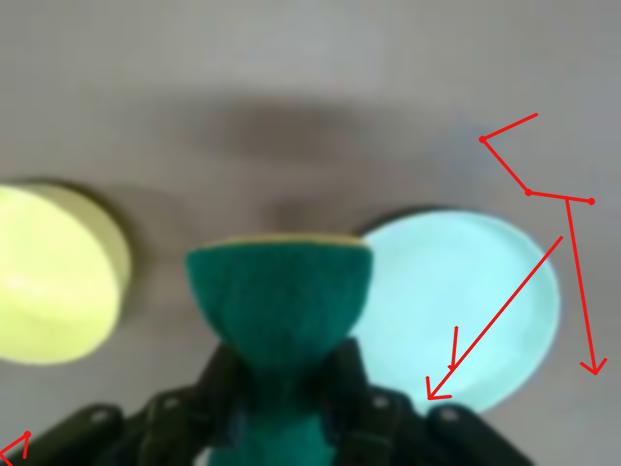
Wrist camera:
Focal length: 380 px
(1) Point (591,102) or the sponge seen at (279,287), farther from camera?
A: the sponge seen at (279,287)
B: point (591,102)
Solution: B
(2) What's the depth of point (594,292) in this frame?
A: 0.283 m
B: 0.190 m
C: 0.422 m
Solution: A
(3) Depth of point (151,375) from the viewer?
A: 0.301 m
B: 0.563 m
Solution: A
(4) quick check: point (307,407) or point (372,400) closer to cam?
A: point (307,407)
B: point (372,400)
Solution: B
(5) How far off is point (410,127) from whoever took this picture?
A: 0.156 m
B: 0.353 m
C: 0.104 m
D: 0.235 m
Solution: D
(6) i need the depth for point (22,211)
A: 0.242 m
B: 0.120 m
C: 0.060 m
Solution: A
